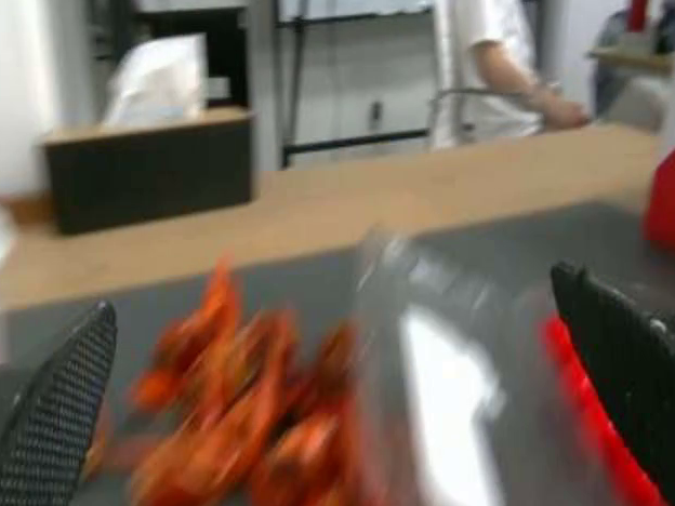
The segment joining the point at <182, 280> and the black tissue box at <146, 167> has a length of 15cm.
The estimated depth of the black tissue box at <146, 167> from the camera is 54cm.
The z-distance from the camera to the point at <74, 354> is 9cm.
Out of the point at <188, 348> and the point at <11, 131>, closest to the camera is the point at <188, 348>.
The camera is separated from the point at <182, 280> by 44cm.
From the viewpoint of this photo, the point at <272, 350> is 31cm away.
The point at <188, 348> and the point at <591, 458> sit about 22cm from each other.
